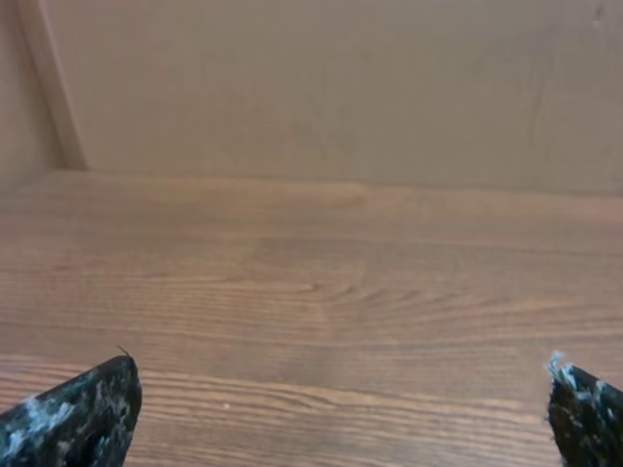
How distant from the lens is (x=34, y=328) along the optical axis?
38.2 cm

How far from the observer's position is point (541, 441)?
25.1 cm

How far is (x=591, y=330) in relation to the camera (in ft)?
1.079

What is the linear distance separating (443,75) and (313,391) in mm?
428

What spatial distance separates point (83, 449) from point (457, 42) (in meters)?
0.559

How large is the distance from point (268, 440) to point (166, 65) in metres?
0.524

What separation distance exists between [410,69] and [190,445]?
1.586 feet

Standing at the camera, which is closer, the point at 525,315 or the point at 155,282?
the point at 525,315

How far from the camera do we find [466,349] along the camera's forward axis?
32.3 cm

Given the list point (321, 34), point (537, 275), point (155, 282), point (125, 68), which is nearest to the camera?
point (537, 275)

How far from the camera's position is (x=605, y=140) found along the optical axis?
525 mm

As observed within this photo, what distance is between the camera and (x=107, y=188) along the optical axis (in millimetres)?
644

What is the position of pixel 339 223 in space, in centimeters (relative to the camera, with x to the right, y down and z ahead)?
(3.5, -1.2, 51.5)

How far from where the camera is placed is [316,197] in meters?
0.582

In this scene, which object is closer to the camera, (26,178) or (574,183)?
(574,183)

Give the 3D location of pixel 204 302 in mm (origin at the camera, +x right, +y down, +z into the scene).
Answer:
(-97, 64, 397)

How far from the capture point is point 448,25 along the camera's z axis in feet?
1.655
